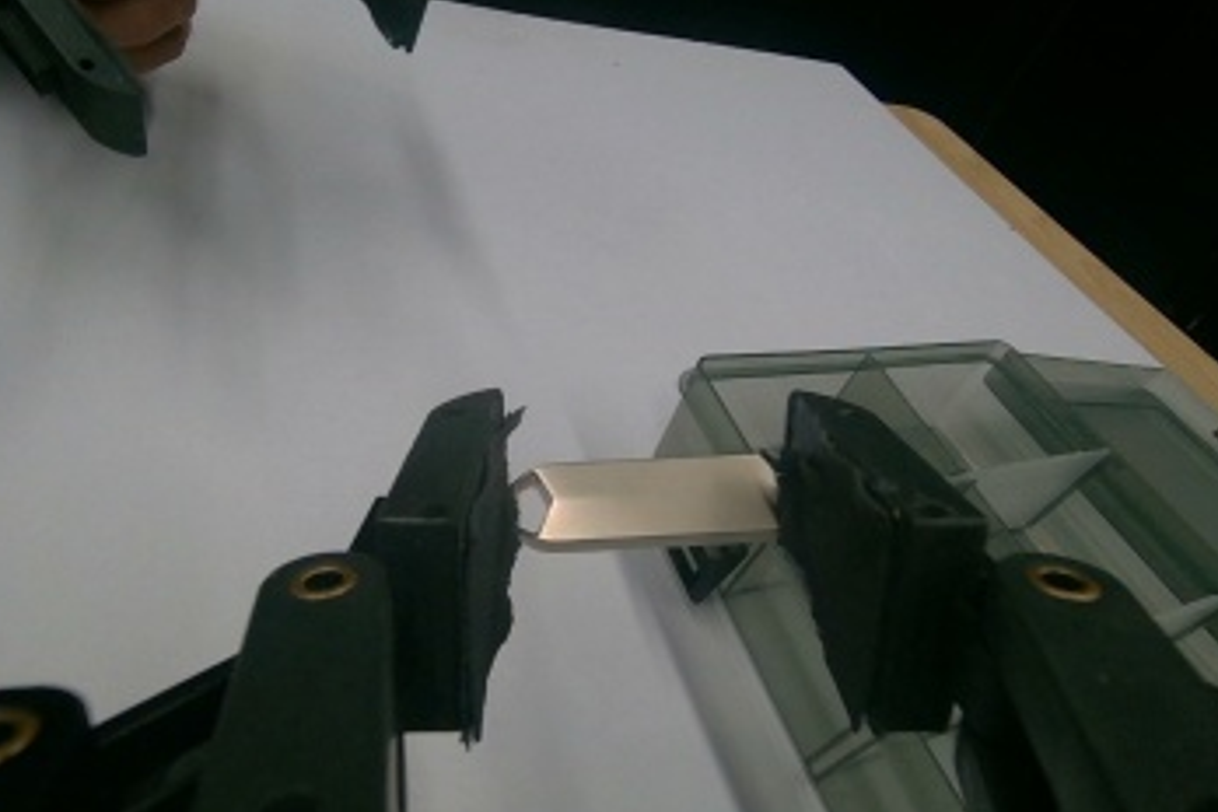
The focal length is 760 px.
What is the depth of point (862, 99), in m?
0.517
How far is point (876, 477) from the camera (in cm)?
7.5
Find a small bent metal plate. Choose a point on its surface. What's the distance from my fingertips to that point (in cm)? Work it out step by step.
Where the fingertips would meet: pixel (639, 446), depth: about 11.2 cm
Small bent metal plate: pixel (666, 502), depth: about 9.1 cm
Ahead = object depth - fingertip depth = 9.1 - 11.2 = -2.1 cm
Right of the fingertips: about 0.2 cm
Down from the fingertips: about 0.5 cm
Distance = sqrt(ahead^2 + right^2 + down^2) = sqrt((-2.1)^2 + 0.2^2 + 0.5^2) = 2.2 cm
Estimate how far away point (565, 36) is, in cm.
45.1
